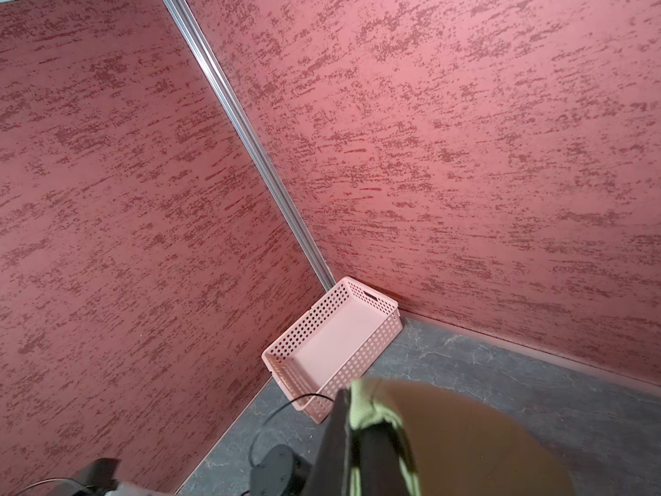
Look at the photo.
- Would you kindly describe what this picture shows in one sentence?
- A pale pink basket with holes in its sides sits on a grey, marble-patterned surface in the corner of two reddish-pink textured walls, with part of a gripper and some cables in the foreground.
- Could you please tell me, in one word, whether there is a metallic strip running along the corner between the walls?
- Yes
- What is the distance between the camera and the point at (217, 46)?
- 28.1 inches
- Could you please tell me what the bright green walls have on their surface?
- The walls are actually reddish-pink, with darker red streaky marks.
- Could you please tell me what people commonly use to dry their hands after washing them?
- A towel
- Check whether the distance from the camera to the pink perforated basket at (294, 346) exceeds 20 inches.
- yes
